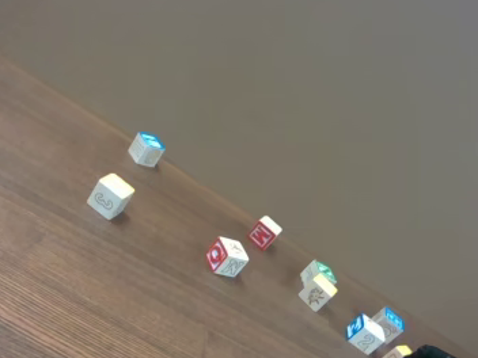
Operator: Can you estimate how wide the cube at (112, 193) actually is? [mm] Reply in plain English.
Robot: Width-wise, the cube at (112, 193) comes in at 34 mm.
